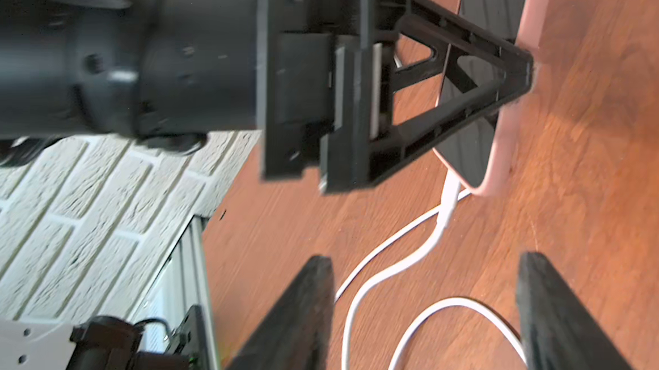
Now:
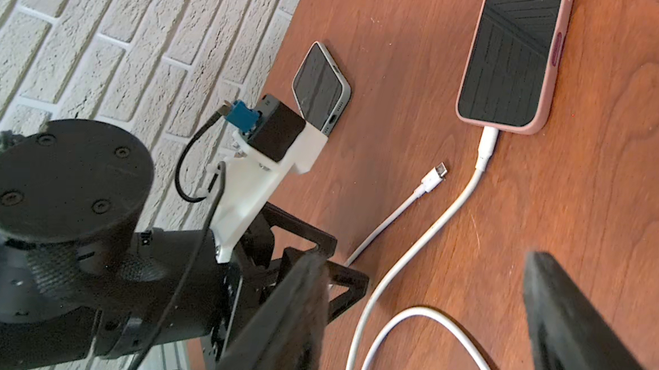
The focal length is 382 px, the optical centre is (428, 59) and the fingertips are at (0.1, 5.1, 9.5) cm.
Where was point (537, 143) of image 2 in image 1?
[613, 164]
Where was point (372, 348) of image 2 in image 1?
[408, 330]
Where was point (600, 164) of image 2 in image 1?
out of view
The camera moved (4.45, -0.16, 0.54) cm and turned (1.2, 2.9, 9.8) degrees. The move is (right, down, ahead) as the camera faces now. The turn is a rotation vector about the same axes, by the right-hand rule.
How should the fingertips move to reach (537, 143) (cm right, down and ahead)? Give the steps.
In image 1: (613, 164)
Lens distortion: small
With the camera's turn undone = (613, 164) rotated by (-1.2, -2.9, -9.8) degrees = (606, 139)
Disparity in x = 606 - 537 = 69 px
Pixels from centre = 606 - 428 = 178 px
Depth = (focal length * move right - pixels from centre * move ahead) / disparity = (382 * 4.45 - 178 * 0.54) / 69 = (1699.9 - 96.12) / 69 = 1603.78 / 69 = 23.2 cm
Right of the camera ≈ 6.6 cm
Down from the camera ≈ 4.7 cm
From the fingertips = (right, down, depth) - fingertips = (6.6, 4.7, 23.2) - (0.1, 5.1, 9.5) = (6.5, -0.4, 13.7) cm
Would closing now pinch that exact spot? no
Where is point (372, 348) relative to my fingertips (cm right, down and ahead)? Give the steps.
In image 1: (408, 330)
Lens distortion: small
With the camera's turn undone = (408, 330) rotated by (-1.2, -2.9, -9.8) degrees = (436, 344)
Disparity in x = 436 - 372 = 64 px
Pixels from centre = 436 - 428 = 8 px
Depth = (focal length * move right - pixels from centre * move ahead) / disparity = (382 * 4.45 - 8 * 0.54) / 64 = (1699.9 - 4.32) / 64 = 1695.58 / 64 = 26.5 cm
Right of the camera ≈ -3.9 cm
Down from the camera ≈ 18.7 cm
From the fingertips = (right, down, depth) - fingertips = (-3.9, 18.7, 26.5) - (0.1, 5.1, 9.5) = (-4.0, 13.6, 17.0) cm
Would closing now pinch that exact spot? no
